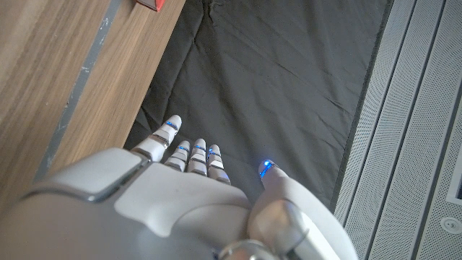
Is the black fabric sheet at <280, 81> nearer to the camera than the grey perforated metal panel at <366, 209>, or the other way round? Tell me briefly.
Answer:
The black fabric sheet is the nearer one.
